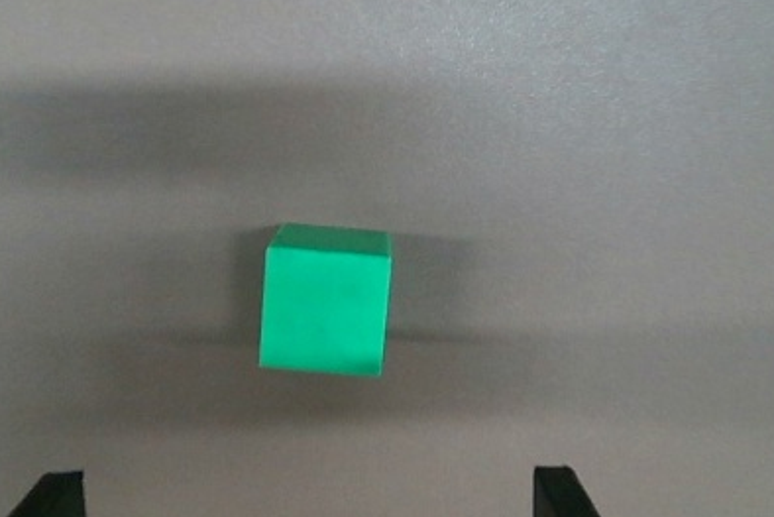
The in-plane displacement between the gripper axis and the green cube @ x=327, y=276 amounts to 0.2 cm right and 3.4 cm up.
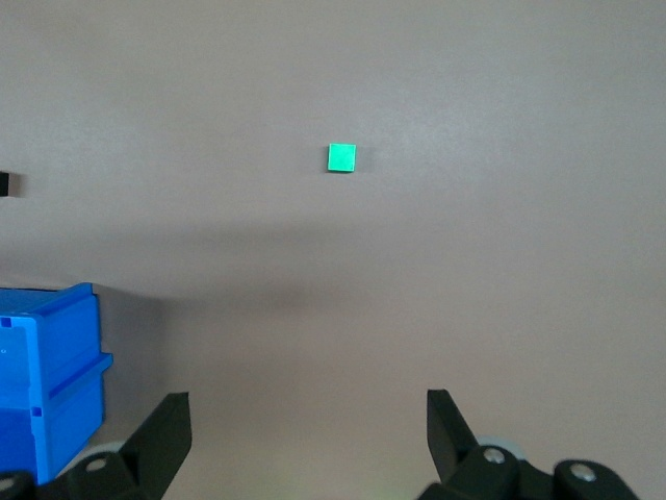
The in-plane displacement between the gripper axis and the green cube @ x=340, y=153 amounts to 2.2 cm right and 14.6 cm up.
